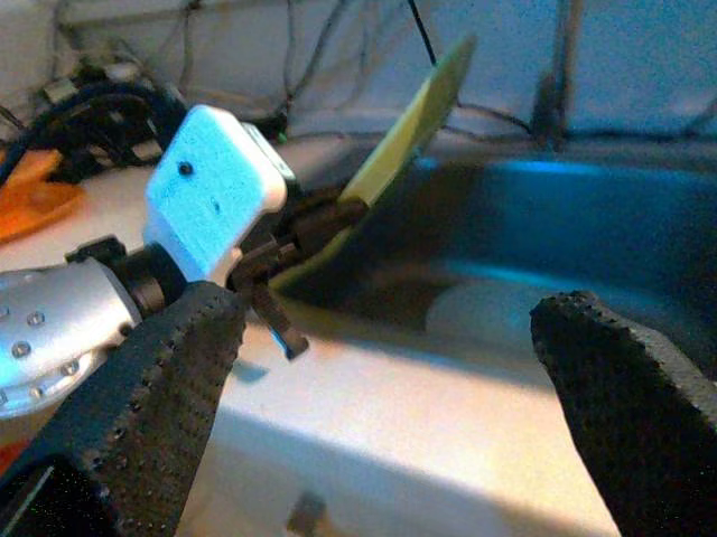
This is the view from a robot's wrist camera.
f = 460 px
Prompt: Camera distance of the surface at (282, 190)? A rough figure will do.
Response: ~163 millimeters

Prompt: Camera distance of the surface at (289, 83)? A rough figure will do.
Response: ~716 millimeters

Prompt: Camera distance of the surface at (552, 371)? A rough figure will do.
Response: ~94 millimeters

